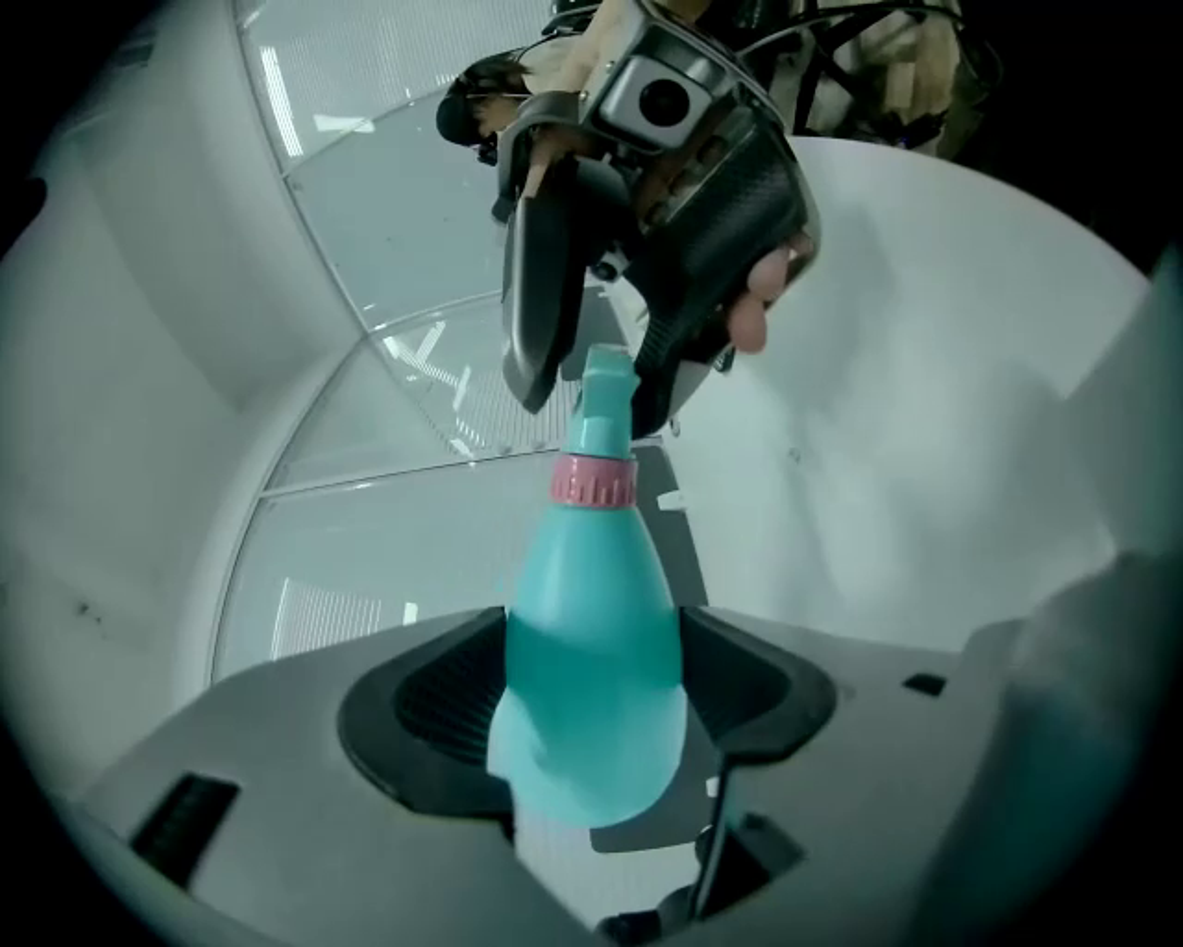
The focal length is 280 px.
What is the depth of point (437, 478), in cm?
74.8
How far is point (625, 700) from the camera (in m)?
0.066
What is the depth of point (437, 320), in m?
1.387
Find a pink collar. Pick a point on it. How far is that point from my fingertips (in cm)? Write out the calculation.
Where the fingertips would meet: at (609, 599), depth ≈ 11.0 cm
Pink collar: at (594, 479), depth ≈ 7.8 cm
Ahead = object depth − fingertip depth = 7.8 − 11.0 = -3.2 cm
Right of the fingertips ≈ -0.7 cm
Down from the fingertips ≈ -5.1 cm
Distance = √(ahead² + right² + down²) = √((-3.2)² + (-0.7)² + (-5.1)²) = 6.1 cm
